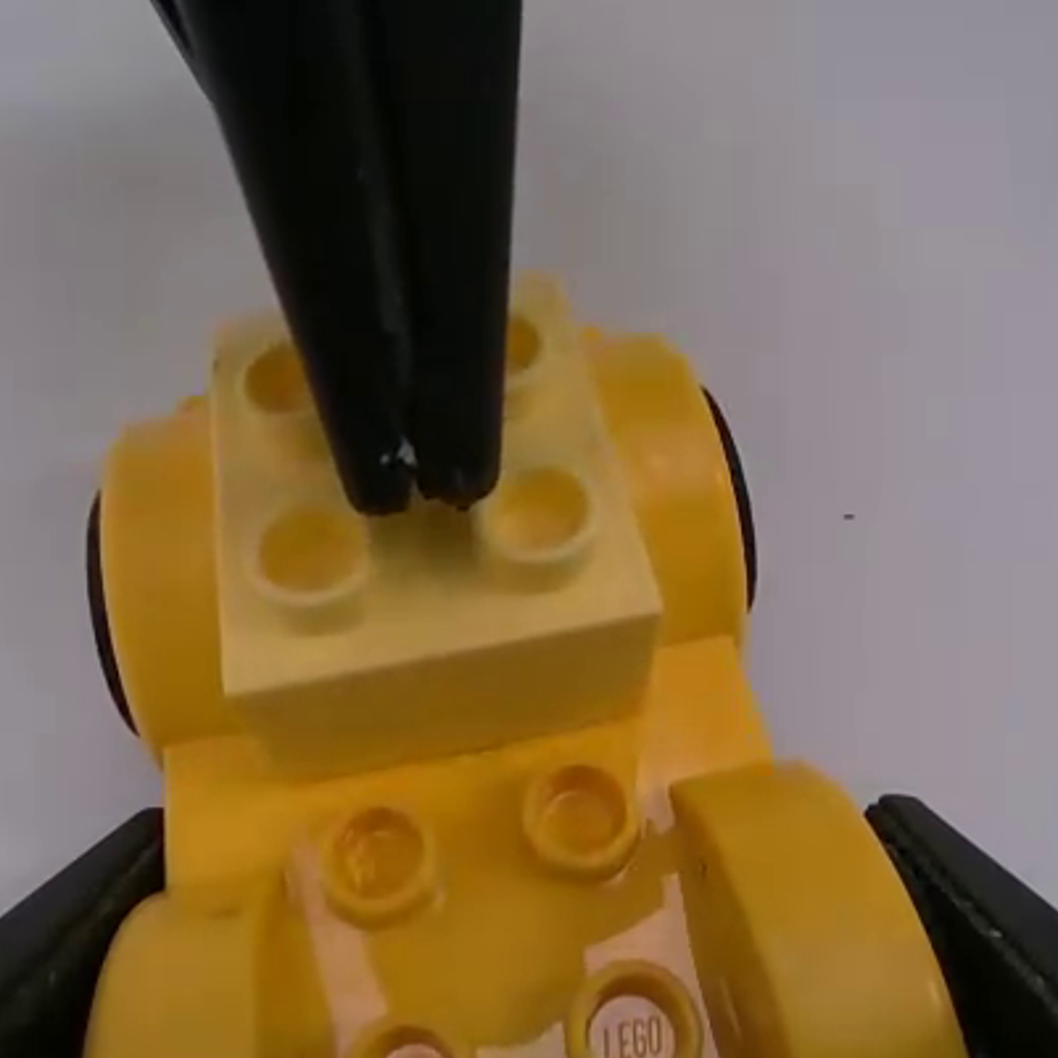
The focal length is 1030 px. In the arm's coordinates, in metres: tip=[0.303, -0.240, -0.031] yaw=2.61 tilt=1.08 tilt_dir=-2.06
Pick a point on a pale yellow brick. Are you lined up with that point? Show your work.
Pale yellow brick: at (447, 687)
Where the gripper would land if lowered vertically: (526, 864)
Error right in the image ≈ -0.004 m
Error up in the image ≈ 0.007 m
Image right, in the arm's axes = (cos(yaw), sin(yaw)) = (cos(2.61), sin(2.61)) = (-0.862, 0.507)
Image up, in the arm's axes = (-sin(yaw), cos(yaw)) = (-0.507, -0.862)
Move = error right × image right + error up × image up = -0.004 × (-0.862, 0.507) + 0.007 × (-0.507, -0.862) = (0.000, -0.008) m
Goal = tip + move = (0.303, -0.240) + (0.000, -0.008) = (0.303, -0.248) m
Length of the move = √(0.000² + (-0.008)²) = 0.008 m
Lined up (within 0.02 m)? 0.008 < 0.02, so yes
